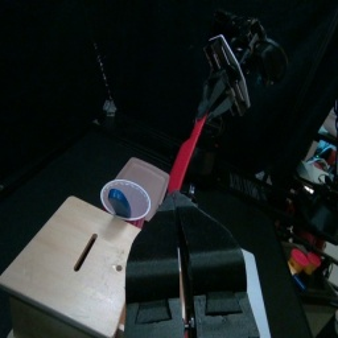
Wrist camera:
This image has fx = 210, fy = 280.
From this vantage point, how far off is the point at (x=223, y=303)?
7.3 cm
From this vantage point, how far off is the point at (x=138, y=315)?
7.1 cm
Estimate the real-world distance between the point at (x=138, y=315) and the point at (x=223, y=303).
3.0 cm
